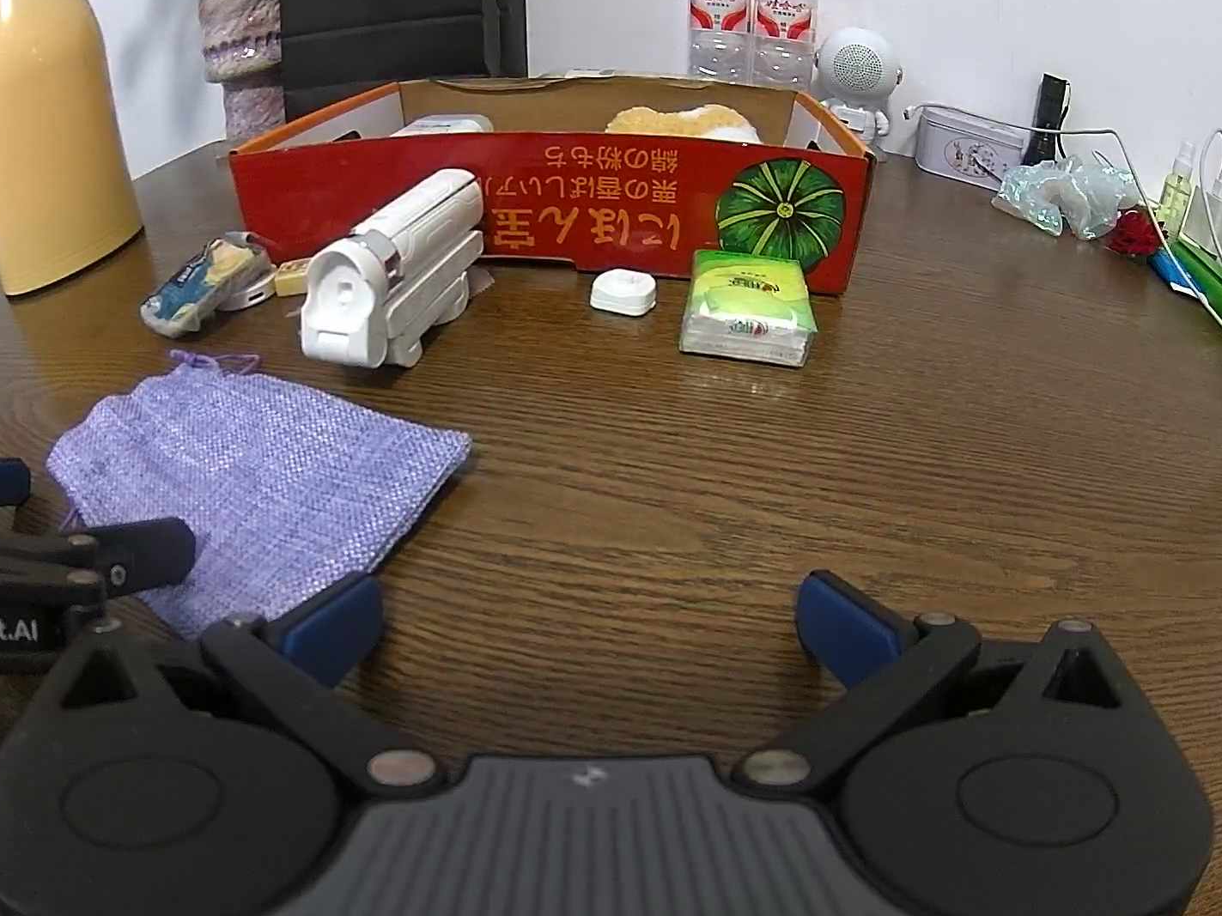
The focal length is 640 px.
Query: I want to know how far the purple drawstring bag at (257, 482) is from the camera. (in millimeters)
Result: 177 millimeters or so.
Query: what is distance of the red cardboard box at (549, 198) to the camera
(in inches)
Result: I'd say 11.0 inches.
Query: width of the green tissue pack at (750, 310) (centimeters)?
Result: Just about 5.0 centimeters.
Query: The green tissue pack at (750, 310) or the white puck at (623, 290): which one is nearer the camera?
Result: Going with the green tissue pack.
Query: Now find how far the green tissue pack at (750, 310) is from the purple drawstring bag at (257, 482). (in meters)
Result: approx 0.184 meters
